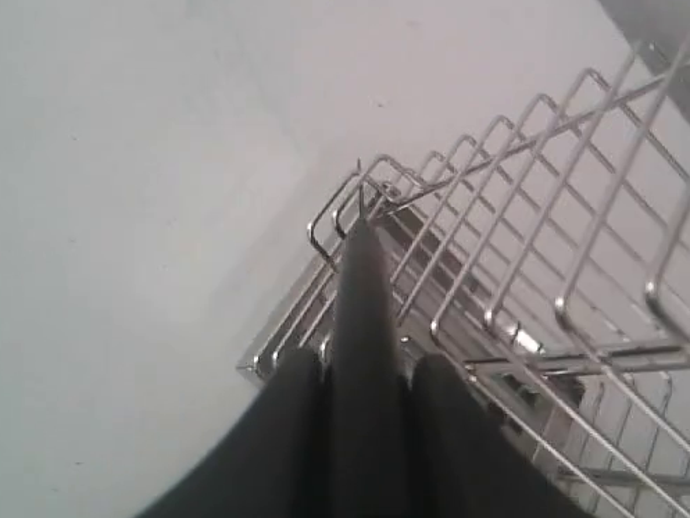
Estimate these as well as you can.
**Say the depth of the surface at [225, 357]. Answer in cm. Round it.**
Along the camera's viewing axis, the surface at [225, 357] is 26 cm out.

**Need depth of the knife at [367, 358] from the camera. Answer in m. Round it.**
The knife at [367, 358] lies at roughly 0.11 m from the camera.

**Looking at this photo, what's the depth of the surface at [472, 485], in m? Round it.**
In this image, the depth of the surface at [472, 485] is roughly 0.08 m.

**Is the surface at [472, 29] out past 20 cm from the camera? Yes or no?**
yes

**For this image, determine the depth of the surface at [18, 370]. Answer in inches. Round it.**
The distance from the camera to the surface at [18, 370] is 9 in.

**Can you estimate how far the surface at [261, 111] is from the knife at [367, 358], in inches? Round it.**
The straight-line distance between the knife at [367, 358] and the surface at [261, 111] is 8 in.

